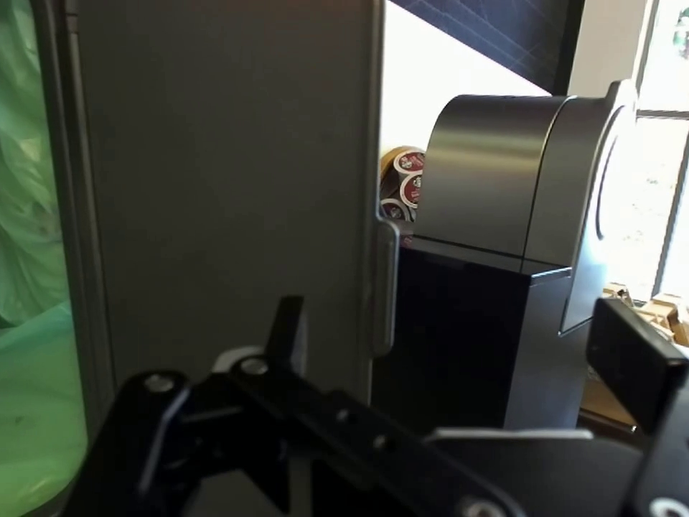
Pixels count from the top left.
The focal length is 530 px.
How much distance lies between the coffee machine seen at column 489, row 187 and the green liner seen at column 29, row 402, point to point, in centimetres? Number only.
30.5
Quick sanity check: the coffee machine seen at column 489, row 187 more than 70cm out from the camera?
No
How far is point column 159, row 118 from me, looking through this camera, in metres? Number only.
0.180
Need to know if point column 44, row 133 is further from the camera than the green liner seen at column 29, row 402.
No
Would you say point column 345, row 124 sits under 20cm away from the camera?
Yes
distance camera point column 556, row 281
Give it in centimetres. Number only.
32.2
